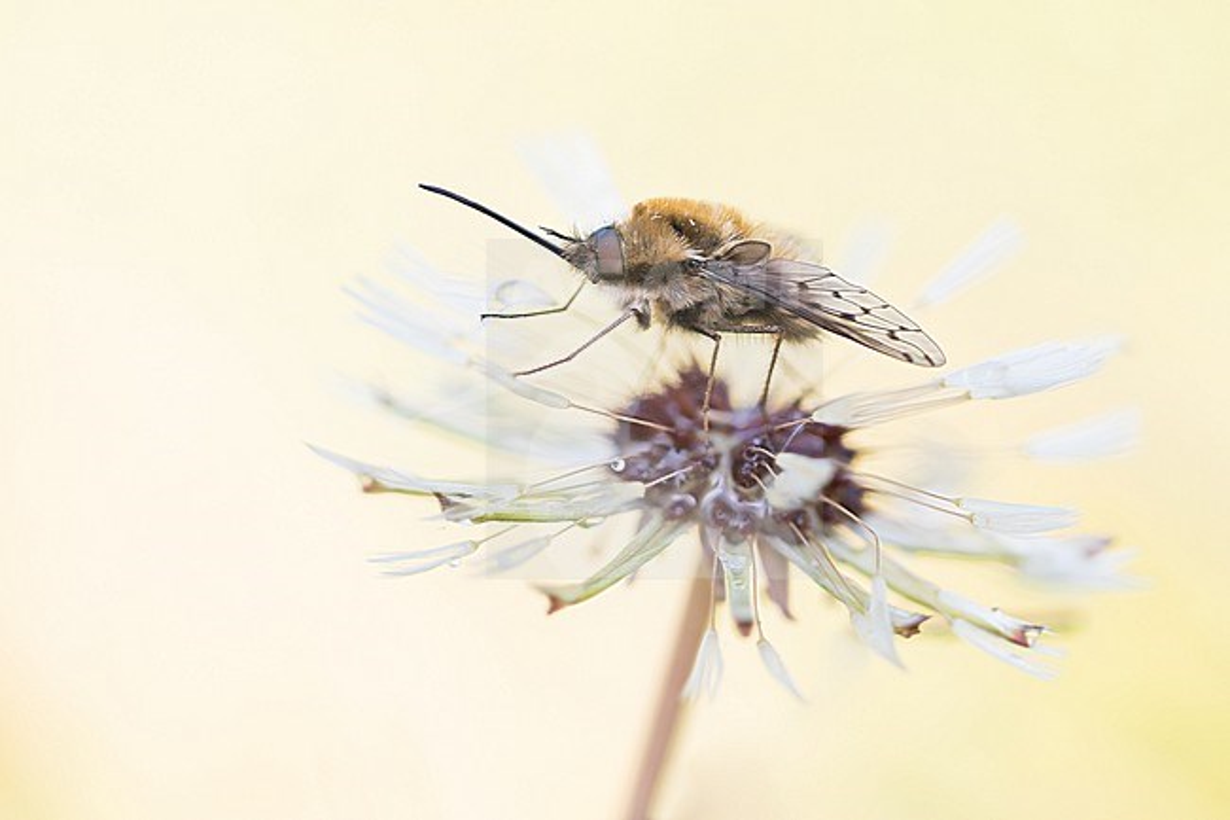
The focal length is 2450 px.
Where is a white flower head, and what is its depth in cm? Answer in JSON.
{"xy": [735, 481], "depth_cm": 9.5}
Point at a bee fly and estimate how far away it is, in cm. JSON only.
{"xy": [720, 281], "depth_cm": 9.3}
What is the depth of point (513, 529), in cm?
9.3
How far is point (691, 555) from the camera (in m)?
0.094
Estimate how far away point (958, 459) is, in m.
0.100
